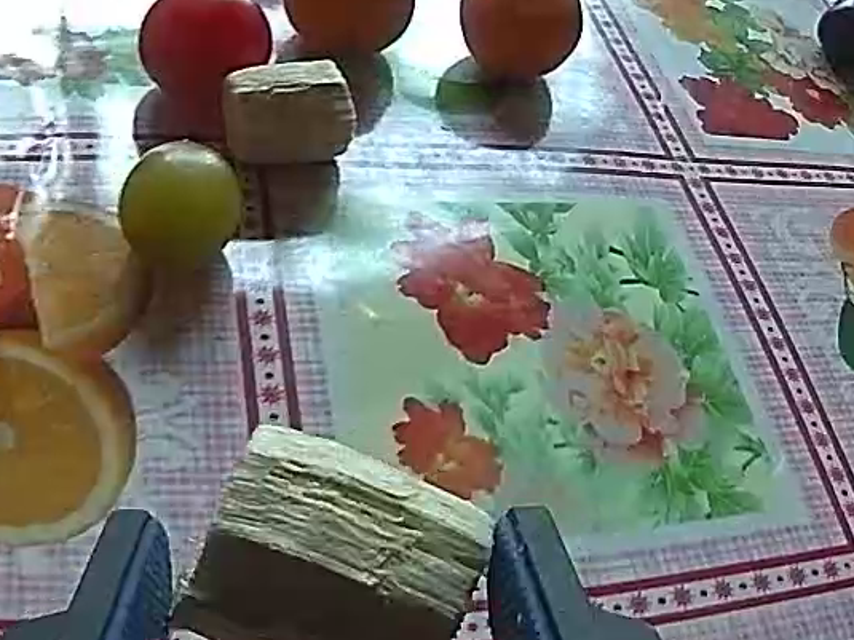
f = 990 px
Rebuilding this photo as paper cutout layers, should the green fruit at (182, 203) be placed behind the dark plum?
No.
Relative to the green fruit at (182, 203), is steering to the left a move toward or away from it?
Toward.
Someone meant to say 'the left one' of the dark plum and the green fruit at (182, 203), as the camera sees them, but said 'the right one' by mistake. Which did they intend, the green fruit at (182, 203) or the dark plum?
The green fruit.
If you ran a tape measure from the lens to each object, which of the green fruit at (182, 203) or the dark plum would give the larger reading?
The dark plum.
With a gradient filter shading the upper part of the frame, which of the green fruit at (182, 203) or the dark plum receives heavier shading?
The dark plum.
In a coordinate system for this image where y increases upward, would the green fruit at (182, 203) get a higher y value than the dark plum?
No.
